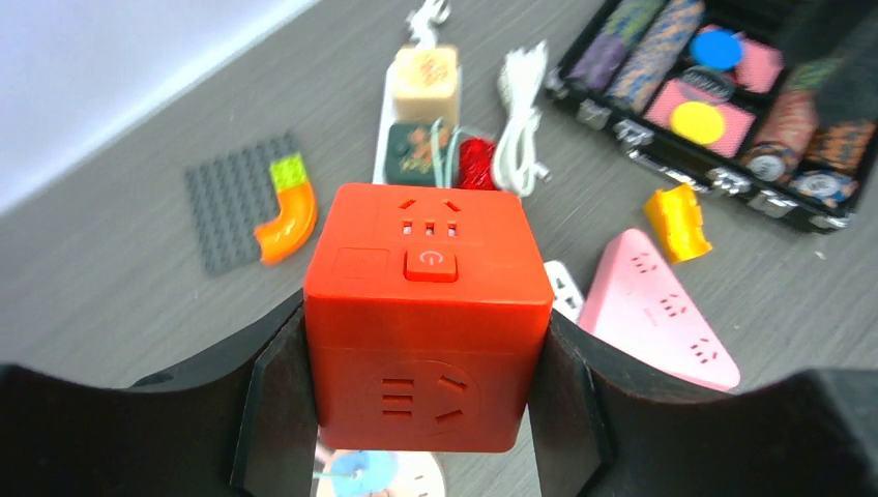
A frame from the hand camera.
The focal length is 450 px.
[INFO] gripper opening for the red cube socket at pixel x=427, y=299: 6 centimetres
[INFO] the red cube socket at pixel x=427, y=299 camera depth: 10 centimetres
